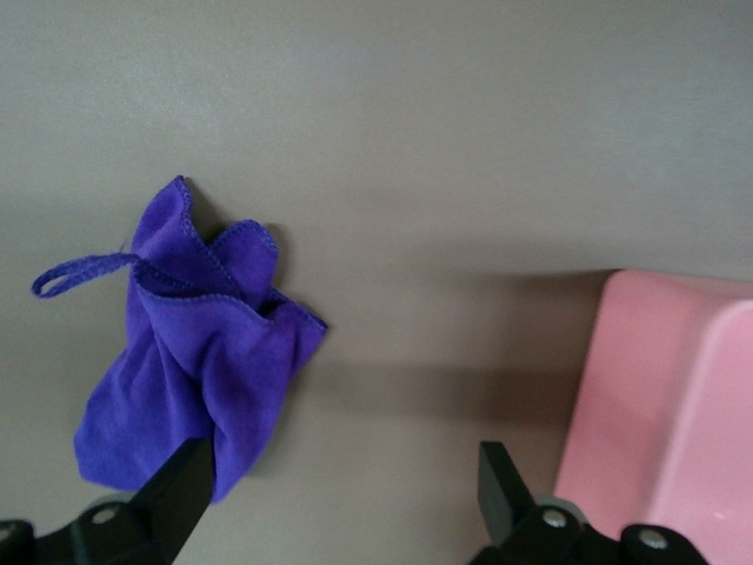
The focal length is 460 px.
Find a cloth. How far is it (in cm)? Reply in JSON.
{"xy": [218, 346], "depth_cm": 24.5}
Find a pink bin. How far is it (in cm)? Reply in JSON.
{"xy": [660, 447], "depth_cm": 18.5}
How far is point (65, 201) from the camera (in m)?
0.26
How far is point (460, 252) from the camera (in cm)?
26.3
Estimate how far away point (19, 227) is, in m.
0.26
